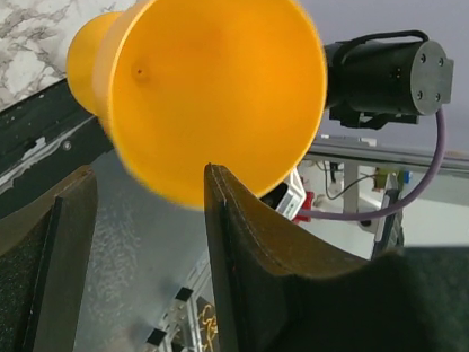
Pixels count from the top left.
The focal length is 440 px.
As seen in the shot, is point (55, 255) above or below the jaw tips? below
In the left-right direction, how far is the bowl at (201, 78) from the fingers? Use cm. right: 2.3 centimetres
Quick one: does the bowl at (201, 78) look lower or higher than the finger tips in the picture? higher
